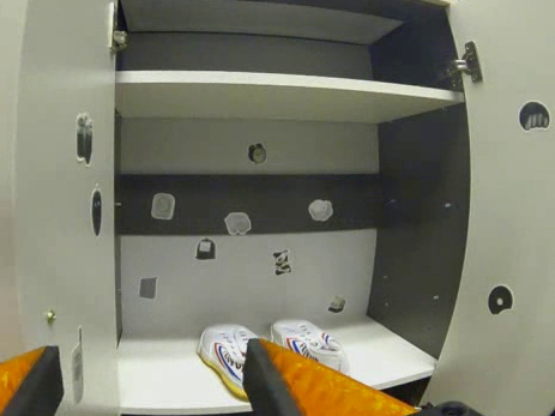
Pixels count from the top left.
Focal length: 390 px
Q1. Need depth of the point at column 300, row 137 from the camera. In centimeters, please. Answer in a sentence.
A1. The point at column 300, row 137 appears at a camera distance of 77.1 centimeters.

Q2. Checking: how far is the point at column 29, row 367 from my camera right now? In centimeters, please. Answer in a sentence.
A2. From where the picture was taken, the point at column 29, row 367 is about 10.6 centimeters away.

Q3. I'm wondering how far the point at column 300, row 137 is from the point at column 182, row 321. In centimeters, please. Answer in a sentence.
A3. A string stretched from the point at column 182, row 321 to the point at column 300, row 137 would measure 47.6 centimeters.

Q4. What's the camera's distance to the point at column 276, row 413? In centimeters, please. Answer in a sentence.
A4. From where the picture was taken, the point at column 276, row 413 is about 10.5 centimeters away.

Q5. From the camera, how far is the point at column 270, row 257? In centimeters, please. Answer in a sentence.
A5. Seen from the camera, the point at column 270, row 257 lies at a depth of 76.0 centimeters.

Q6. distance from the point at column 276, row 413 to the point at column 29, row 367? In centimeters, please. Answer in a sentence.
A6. Going straight from the point at column 276, row 413 to the point at column 29, row 367 covers 8.7 centimeters.

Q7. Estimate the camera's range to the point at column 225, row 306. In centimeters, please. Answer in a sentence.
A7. The camera sees the point at column 225, row 306 at a depth of 73.6 centimeters.

